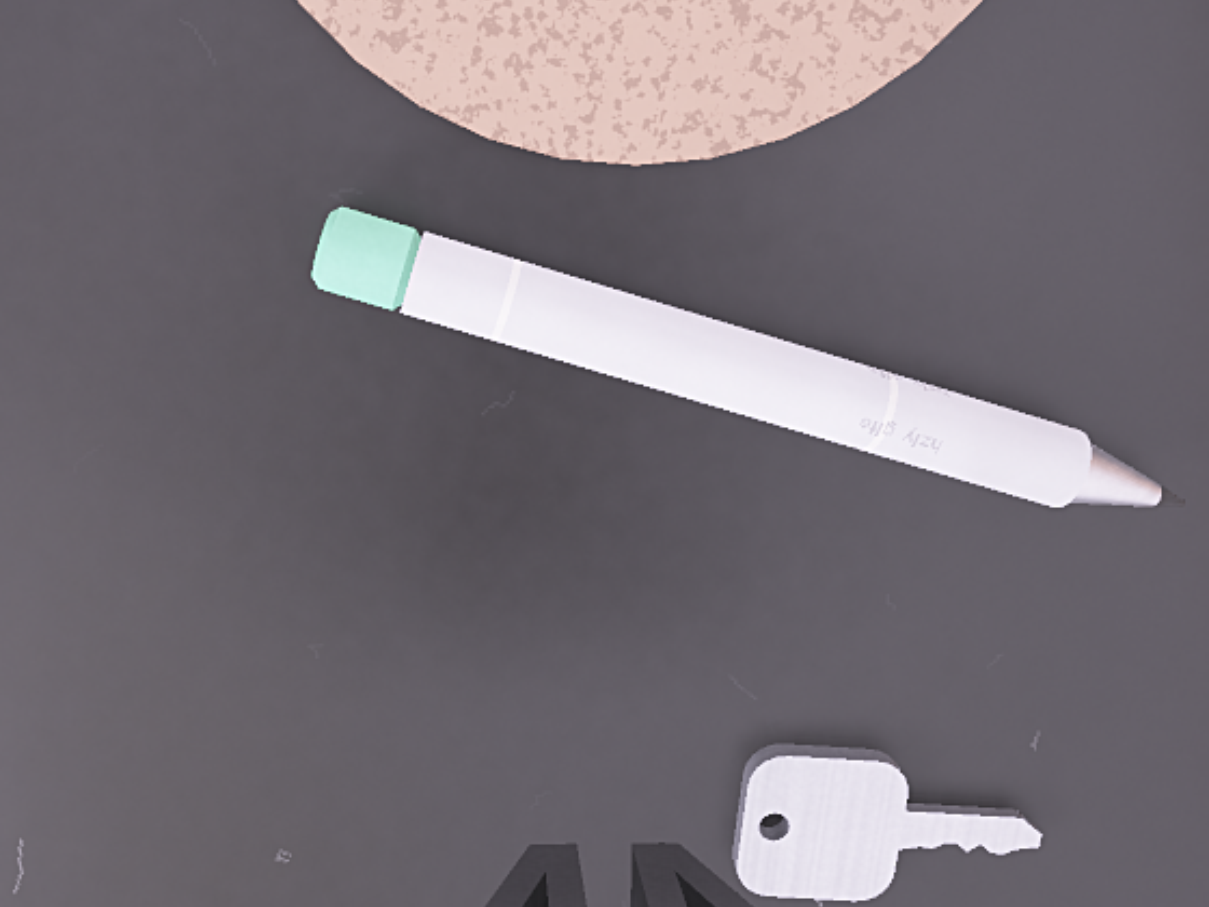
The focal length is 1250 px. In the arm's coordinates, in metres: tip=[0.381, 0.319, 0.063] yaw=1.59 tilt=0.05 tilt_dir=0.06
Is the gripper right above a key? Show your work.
Key: at (847, 823)
Spot straight below the gripper: (578, 698)
Error right in the image ≈ 0.035 m
Error up in the image ≈ -0.017 m
Image right, in the arm's axes = (cos(yaw), sin(yaw)) = (cos(1.59), sin(1.59)) = (-0.019, 1.000)
Image up, in the arm's axes = (-sin(yaw), cos(yaw)) = (-1.000, -0.019)
Move = error right · image right + error up · image up = 0.035 · (-0.019, 1.000) + (-0.017) · (-1.000, -0.019) = (0.016, 0.035) m
New position = tip + move = (0.381, 0.319) + (0.016, 0.035) = (0.397, 0.354) m
Distance to move = √(0.016² + 0.035²) = 0.038 m
Lined up (within 0.02 m)? 0.038 ≥ 0.02, so no
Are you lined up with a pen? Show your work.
Pen: at (720, 363)
Spot straight below the gripper: (578, 698)
Error right in the image ≈ 0.015 m
Error up in the image ≈ 0.046 m
Image right, in the arm's axes = (cos(yaw), sin(yaw)) = (cos(1.59), sin(1.59)) = (-0.019, 1.000)
Image up, in the arm's axes = (-sin(yaw), cos(yaw)) = (-1.000, -0.019)
Move = error right · image right + error up · image up = 0.015 · (-0.019, 1.000) + 0.046 · (-1.000, -0.019) = (-0.046, 0.014) m
New position = tip + move = (0.381, 0.319) + (-0.046, 0.014) = (0.335, 0.333) m
Distance to move = √((-0.046)² + 0.014²) = 0.048 m
Lined up (within 0.02 m)? 0.048 ≥ 0.02, so no
